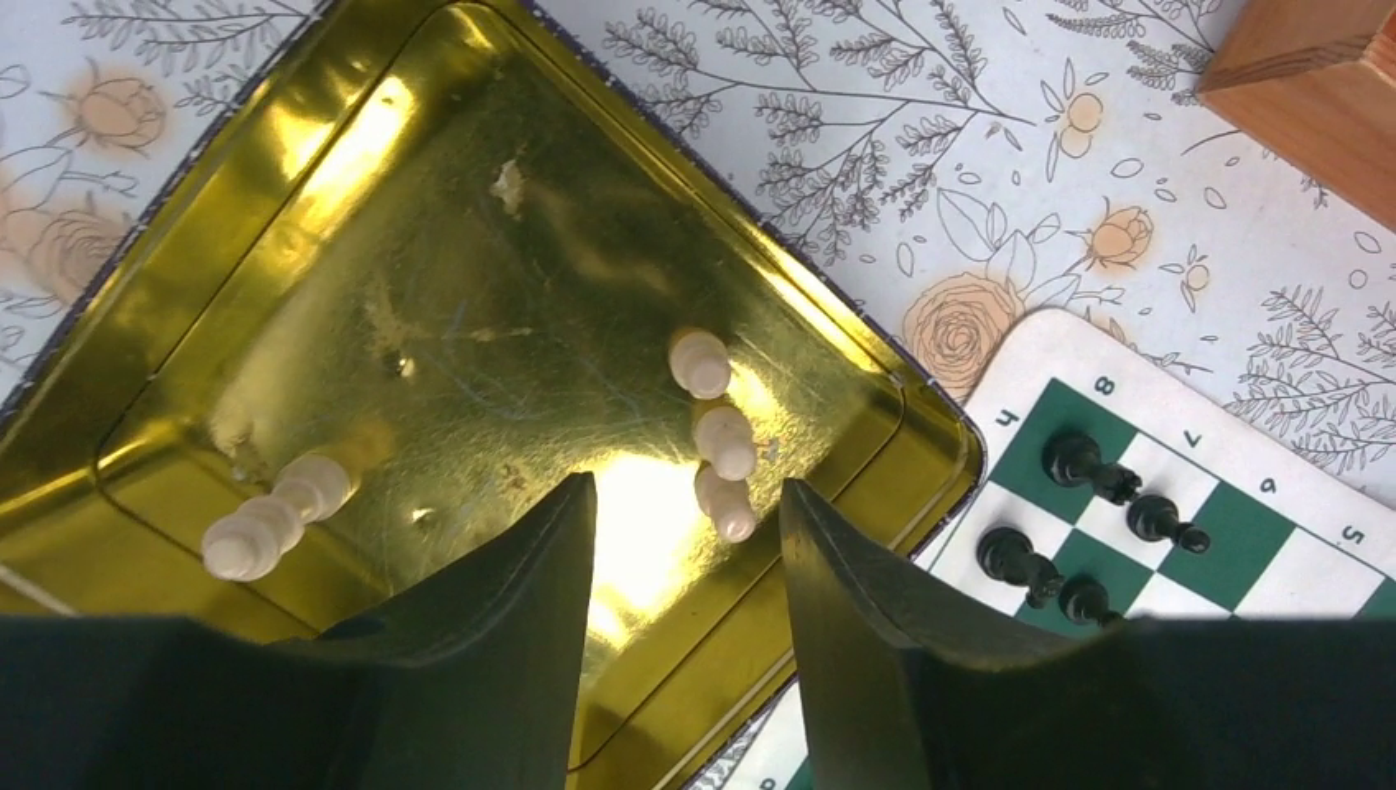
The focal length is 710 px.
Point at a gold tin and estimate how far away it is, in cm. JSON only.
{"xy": [428, 259], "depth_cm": 18.6}
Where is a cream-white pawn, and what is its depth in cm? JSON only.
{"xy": [725, 497], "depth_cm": 19.1}
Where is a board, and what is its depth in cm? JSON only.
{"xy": [1296, 560], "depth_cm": 24.2}
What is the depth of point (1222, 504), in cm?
23.3
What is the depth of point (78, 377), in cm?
15.2
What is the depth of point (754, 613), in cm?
21.2
